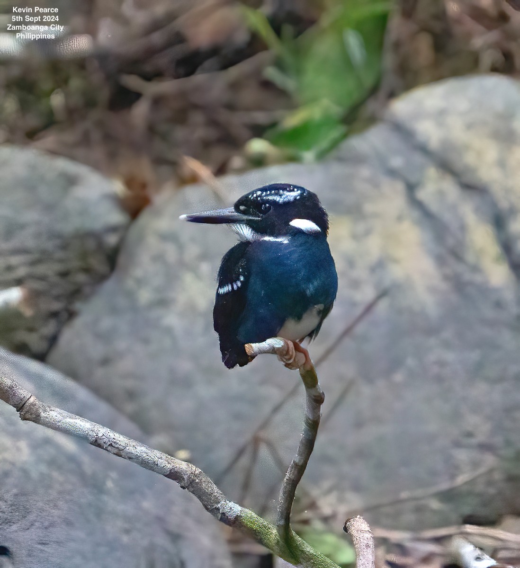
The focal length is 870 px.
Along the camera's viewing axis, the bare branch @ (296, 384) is 51.0 cm out.
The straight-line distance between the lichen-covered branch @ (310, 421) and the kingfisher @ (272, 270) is 7.7 cm.
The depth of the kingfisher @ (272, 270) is 41.6 cm.
